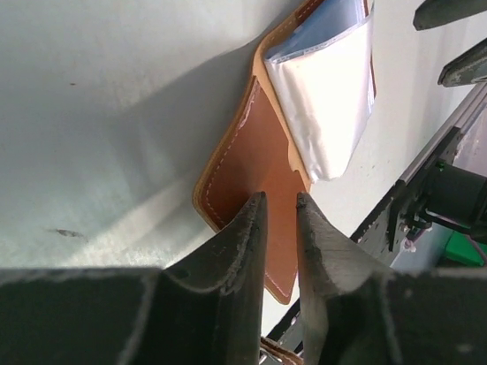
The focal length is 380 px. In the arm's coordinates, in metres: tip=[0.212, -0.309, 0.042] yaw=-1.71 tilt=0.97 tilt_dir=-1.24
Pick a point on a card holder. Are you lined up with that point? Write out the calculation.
Card holder: pixel (255, 163)
Spot straight below the gripper: (246, 184)
Gap right in the picture ≈ 0.007 m
Gap up in the picture ≈ 0.006 m
Picture right, in the arm's axes = (cos(yaw), sin(yaw)) = (cos(-1.71), sin(-1.71)) = (-0.139, -0.990)
Picture up, in the arm's axes = (-sin(yaw), cos(yaw)) = (0.990, -0.139)
Move = gap right · picture right + gap up · picture up = 0.007 · (-0.139, -0.990) + 0.006 · (0.990, -0.139) = (0.005, -0.008) m
Goal = tip + move = (0.212, -0.309) + (0.005, -0.008) = (0.217, -0.317) m
Distance to move = √(0.005² + (-0.008)²) = 0.009 m
Lined up (within 0.02 m)? 0.009 < 0.02, so yes
